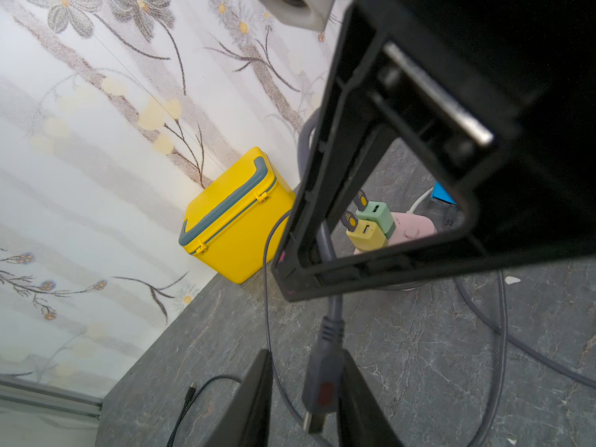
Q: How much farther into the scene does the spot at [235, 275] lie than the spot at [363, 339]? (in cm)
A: Around 19.7 centimetres
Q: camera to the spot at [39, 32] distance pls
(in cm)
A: Around 39.8 centimetres
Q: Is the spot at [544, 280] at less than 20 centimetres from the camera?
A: No
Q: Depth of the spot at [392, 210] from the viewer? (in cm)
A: Around 41.0 centimetres
